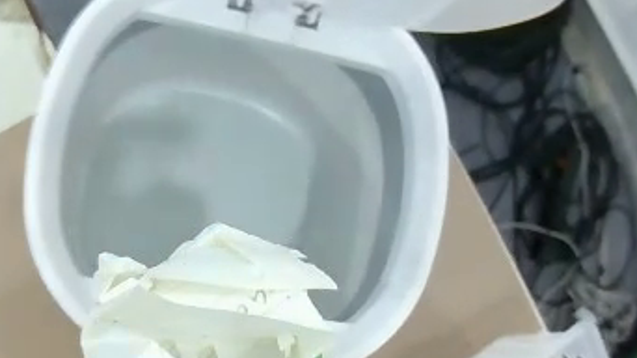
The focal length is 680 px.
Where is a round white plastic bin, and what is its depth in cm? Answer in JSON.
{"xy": [228, 166], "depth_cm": 30.7}
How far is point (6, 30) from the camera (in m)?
1.027
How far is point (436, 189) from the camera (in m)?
0.218
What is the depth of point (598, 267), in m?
1.357
